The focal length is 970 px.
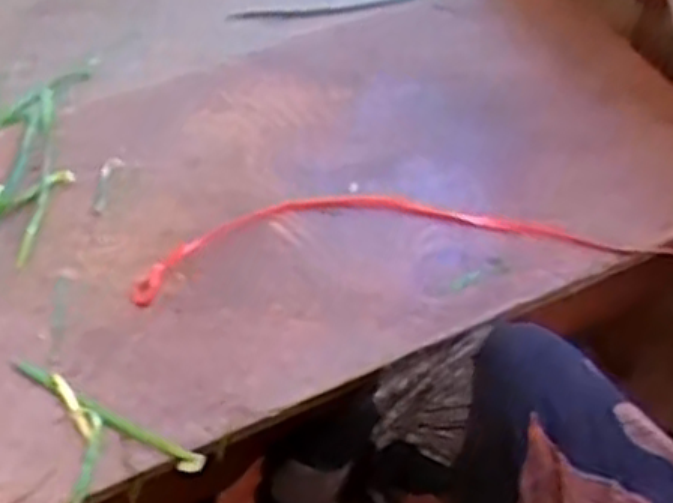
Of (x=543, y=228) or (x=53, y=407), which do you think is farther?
(x=543, y=228)

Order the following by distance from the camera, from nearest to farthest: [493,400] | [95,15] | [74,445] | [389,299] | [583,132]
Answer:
1. [493,400]
2. [74,445]
3. [389,299]
4. [583,132]
5. [95,15]

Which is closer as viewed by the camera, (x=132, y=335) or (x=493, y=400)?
(x=493, y=400)

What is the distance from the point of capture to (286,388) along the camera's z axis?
1.885 ft

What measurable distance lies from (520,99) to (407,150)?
0.357 ft

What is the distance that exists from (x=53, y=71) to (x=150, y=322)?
60.6 centimetres

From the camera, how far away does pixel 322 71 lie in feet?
2.425

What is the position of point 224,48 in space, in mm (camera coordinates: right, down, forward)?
(-129, -234, 1108)

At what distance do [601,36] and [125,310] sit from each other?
432 mm

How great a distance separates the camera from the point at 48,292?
0.605m

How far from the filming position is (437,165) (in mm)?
696

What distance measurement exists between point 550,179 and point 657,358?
283mm

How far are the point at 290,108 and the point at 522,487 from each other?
14.18 inches

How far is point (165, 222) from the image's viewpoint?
2.131 feet

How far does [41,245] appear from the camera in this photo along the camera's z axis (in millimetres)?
625

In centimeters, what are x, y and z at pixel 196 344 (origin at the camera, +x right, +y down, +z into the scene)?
(-8.6, 5.7, 59.1)

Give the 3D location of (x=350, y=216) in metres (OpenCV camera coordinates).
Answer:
(0.010, -0.023, 0.650)

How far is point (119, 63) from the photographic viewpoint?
1.092 meters

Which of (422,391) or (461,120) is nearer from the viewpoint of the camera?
(422,391)

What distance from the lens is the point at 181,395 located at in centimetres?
56.6

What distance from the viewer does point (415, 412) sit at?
19.52 inches

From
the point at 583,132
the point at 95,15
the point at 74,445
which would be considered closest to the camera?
the point at 74,445

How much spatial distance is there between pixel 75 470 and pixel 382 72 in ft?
1.228
